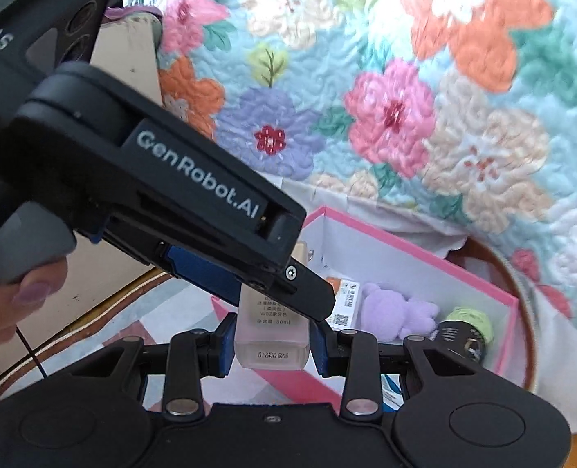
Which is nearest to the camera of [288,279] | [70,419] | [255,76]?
[70,419]

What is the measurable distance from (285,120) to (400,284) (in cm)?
28.1

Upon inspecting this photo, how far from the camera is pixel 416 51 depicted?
272 mm

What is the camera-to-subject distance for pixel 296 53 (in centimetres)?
37.3

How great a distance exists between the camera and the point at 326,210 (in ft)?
1.365

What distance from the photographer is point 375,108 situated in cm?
37.7

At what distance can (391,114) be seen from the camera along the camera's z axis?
1.174 feet

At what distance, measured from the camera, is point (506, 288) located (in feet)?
0.985

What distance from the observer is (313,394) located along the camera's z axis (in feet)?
0.823

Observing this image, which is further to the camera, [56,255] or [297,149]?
[297,149]

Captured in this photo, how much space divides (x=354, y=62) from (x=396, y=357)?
40.5 centimetres

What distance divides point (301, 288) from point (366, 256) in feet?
1.008

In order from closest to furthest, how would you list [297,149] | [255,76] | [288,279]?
1. [288,279]
2. [255,76]
3. [297,149]

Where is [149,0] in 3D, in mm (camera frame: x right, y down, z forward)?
(-304, -542, 491)

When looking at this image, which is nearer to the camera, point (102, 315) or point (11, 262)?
point (11, 262)

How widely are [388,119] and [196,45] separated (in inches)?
11.58

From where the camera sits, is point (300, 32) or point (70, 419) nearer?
point (70, 419)

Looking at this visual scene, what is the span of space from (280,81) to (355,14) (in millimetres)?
151

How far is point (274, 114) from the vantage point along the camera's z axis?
16.48 inches

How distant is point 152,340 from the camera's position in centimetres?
37.2

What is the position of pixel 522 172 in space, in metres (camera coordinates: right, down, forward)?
(0.220, -0.061, 0.220)

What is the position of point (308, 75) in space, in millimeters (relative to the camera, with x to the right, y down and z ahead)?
(31, -222, 386)

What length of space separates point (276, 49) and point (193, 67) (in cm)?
12.9
